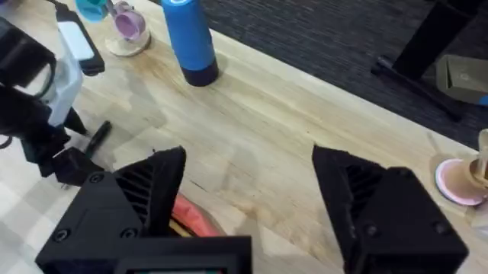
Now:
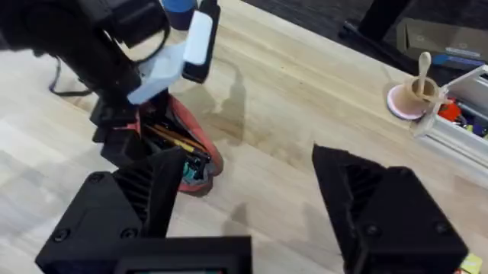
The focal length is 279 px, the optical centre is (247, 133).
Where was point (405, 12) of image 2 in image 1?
[448, 48]
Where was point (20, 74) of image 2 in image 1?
hidden
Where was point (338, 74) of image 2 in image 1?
[373, 142]
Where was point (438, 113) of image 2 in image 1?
out of view
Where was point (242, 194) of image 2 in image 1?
out of view
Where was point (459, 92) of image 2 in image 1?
out of view
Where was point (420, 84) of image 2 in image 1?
[481, 165]
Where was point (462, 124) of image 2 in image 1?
out of view
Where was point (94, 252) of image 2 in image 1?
on the gripper
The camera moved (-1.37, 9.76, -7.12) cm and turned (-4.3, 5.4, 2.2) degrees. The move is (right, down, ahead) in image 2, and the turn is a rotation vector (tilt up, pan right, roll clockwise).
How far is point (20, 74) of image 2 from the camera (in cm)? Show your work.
Match in image 1: hidden, so can't triangulate
Depth by eye ≈ 58.2 cm
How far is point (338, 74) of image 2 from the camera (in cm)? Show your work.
Match in image 1: (373, 142)
Lens distortion: small
With the camera's turn undone = (373, 142) rotated by (4.3, -5.4, -2.2) degrees = (342, 117)
Parallax in y = 117 - 74 = 43 px
Pixels from centre = 117 - 133 = -16 px
Depth = (focal length * move down - pixels from centre * move ahead) / parallax = (279 * 9.76 - (-16) * (-7.12)) / 43 = (2723.04 - 113.92) / 43 = 2609.12 / 43 = 60.7 cm
